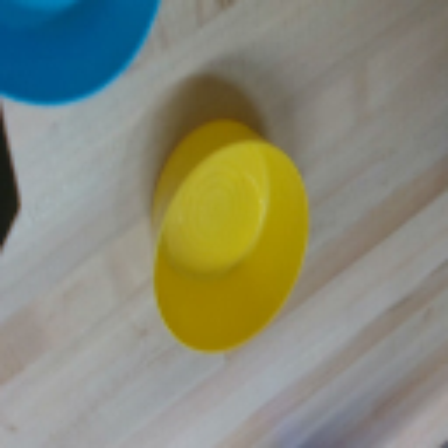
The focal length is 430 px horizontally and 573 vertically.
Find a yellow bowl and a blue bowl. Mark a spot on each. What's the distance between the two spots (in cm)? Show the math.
Yellow bowl: at (232, 208), depth ≈ 31.8 cm
Blue bowl: at (50, 50), depth ≈ 22.1 cm
Offset across the image ≈ 11.0 cm
Depth offset = 31.8 - 22.1 = 9.7 cm
Distance = sqrt(offset across the image^2 + depth offset^2) = sqrt(11.0^2 + 9.7^2) = 14.7 cm
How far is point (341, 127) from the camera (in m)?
0.339
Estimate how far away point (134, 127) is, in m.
0.266
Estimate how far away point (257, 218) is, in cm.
33.0
